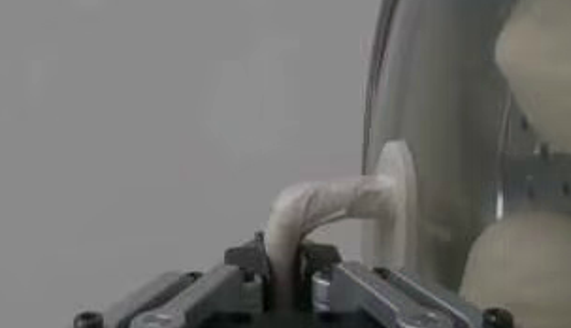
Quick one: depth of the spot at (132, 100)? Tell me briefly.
The spot at (132, 100) appears at a camera distance of 47.1 cm.
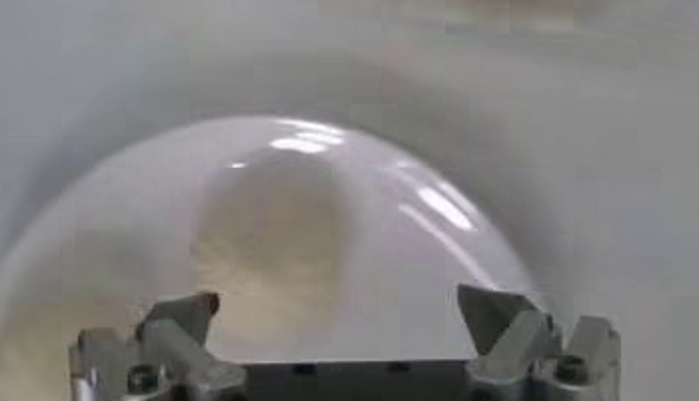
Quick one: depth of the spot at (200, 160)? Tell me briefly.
The spot at (200, 160) appears at a camera distance of 34.8 cm.
